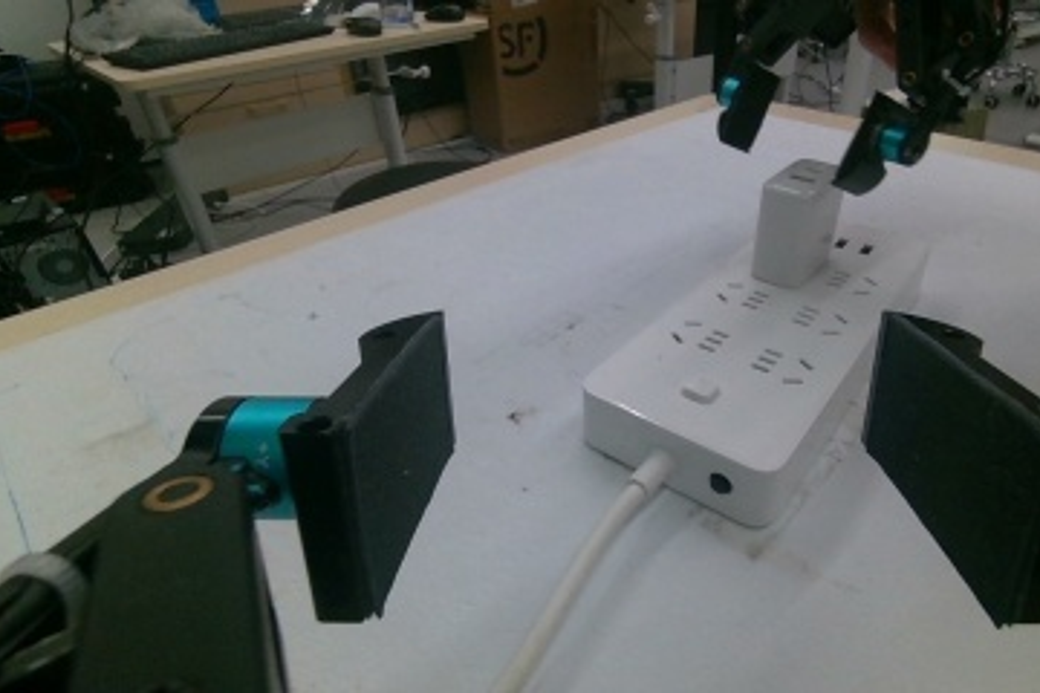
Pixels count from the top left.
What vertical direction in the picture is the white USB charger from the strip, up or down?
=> Up.
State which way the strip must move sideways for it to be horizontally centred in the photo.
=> Left.
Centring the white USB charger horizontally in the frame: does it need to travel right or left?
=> Left.
